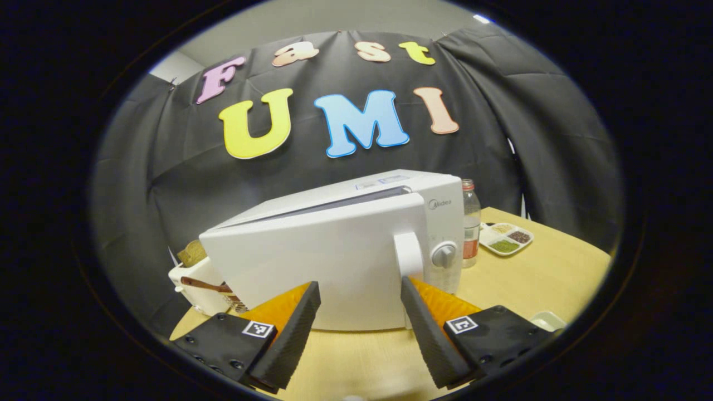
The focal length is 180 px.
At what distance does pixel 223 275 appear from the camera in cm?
22.2

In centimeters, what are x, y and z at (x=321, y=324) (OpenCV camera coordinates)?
(-6.3, 24.5, 24.2)

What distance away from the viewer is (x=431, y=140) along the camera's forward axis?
74.5cm

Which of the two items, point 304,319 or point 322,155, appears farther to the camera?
point 322,155

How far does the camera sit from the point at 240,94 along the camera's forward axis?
572 millimetres

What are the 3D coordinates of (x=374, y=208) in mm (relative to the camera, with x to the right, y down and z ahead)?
(16, 5, 167)

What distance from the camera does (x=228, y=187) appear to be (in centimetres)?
58.8

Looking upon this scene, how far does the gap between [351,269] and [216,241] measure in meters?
0.204

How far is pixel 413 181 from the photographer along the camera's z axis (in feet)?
0.810

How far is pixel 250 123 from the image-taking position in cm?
60.3

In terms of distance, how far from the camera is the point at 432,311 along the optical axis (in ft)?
0.280

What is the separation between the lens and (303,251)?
7.27 inches

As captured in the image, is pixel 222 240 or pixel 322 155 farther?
pixel 322 155

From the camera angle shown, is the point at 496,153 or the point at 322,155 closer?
the point at 322,155

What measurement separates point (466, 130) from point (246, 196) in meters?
1.118

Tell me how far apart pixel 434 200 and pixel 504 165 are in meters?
1.011

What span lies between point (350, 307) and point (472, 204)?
320 millimetres
